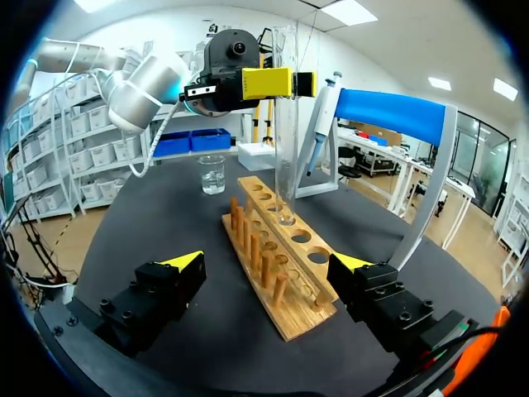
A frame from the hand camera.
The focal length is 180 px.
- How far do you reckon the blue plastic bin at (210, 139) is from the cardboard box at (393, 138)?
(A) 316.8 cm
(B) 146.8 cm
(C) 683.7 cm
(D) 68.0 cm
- A
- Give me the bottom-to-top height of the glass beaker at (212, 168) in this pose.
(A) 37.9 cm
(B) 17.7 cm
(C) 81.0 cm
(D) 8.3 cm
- D
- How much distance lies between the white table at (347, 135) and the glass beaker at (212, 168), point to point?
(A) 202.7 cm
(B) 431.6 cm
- A
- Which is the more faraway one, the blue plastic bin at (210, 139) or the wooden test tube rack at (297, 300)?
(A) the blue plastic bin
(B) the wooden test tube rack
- A
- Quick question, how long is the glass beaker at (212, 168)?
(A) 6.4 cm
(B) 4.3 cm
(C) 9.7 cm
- C
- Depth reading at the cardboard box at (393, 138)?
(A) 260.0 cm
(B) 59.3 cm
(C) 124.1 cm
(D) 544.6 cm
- A
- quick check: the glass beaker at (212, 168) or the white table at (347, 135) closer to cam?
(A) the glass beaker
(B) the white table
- A
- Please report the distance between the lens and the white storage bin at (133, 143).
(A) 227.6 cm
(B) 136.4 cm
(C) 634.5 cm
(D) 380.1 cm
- B
